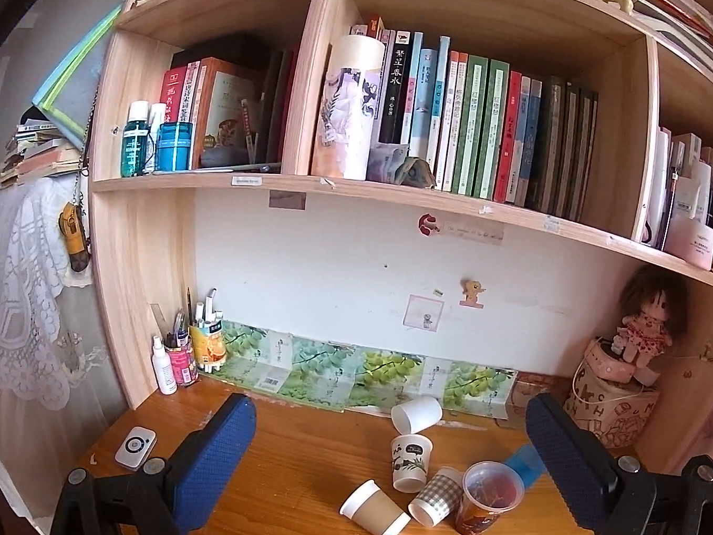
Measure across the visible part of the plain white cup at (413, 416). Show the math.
True size ≈ 10.1 cm
Edge pixels: (393, 423), (441, 407)
Size in pixels = √((441 - 393)² + (423 - 407)²) = 51 px
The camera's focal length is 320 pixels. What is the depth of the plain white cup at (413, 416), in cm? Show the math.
Distance from the camera = focal length · true size / size in pixels = 320 · 10.1 / 51 = 63.4 cm
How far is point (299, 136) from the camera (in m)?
0.293
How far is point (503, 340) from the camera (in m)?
0.670
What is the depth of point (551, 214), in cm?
42.0
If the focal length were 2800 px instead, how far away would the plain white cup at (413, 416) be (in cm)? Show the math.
Distance from the camera = focal length · true size / size in pixels = 2800 · 10.1 / 51 = 554.5 cm
